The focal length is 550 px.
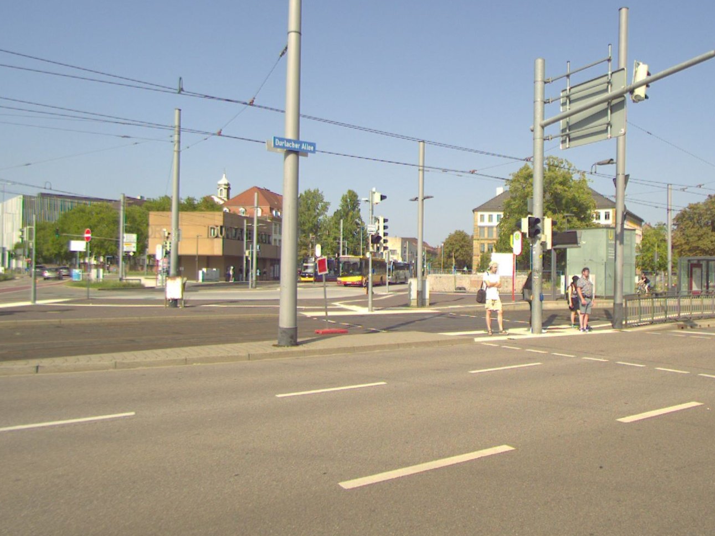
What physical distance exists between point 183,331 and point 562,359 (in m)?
9.05

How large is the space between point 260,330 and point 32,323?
633cm

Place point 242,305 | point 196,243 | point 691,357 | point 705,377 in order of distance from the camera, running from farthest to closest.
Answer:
1. point 196,243
2. point 242,305
3. point 691,357
4. point 705,377

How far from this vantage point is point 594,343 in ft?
35.0

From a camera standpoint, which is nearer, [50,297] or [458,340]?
[458,340]

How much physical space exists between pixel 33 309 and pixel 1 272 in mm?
55255

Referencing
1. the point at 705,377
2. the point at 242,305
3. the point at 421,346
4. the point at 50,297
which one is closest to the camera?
the point at 705,377

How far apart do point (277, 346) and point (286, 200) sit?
272 centimetres

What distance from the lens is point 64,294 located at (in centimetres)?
2712

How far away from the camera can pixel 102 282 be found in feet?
138

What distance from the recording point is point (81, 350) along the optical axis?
9.51 m

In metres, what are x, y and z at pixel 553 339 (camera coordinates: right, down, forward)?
(4.26, 1.49, 11.48)

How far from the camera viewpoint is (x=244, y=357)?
9.37m

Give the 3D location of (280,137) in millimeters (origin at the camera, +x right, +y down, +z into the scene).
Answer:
(-1419, -2362, 10454)

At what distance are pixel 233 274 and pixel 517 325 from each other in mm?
56608

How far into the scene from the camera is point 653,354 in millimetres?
9031

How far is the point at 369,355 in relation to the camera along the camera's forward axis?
31.2 ft

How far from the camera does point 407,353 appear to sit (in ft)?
31.8

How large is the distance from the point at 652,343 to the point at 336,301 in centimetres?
1454

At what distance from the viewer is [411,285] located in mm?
25020

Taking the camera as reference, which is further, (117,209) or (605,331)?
(117,209)

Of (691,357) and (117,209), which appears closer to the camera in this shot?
(691,357)

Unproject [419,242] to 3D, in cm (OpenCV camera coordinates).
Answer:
(287, -114, 2473)
